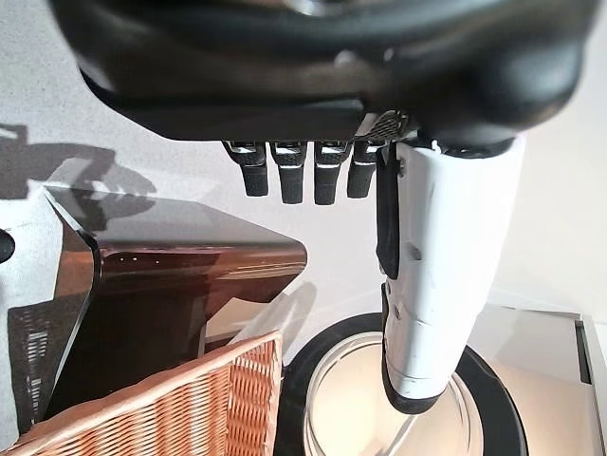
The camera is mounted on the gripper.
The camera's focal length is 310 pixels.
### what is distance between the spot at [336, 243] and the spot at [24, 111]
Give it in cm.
Close to 94.4 centimeters.

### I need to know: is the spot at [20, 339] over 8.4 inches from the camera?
Yes

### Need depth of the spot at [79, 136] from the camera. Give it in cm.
I'd estimate 57.4 centimeters.

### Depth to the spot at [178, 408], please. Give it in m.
0.379 meters, roughly.

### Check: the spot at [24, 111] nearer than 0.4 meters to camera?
No

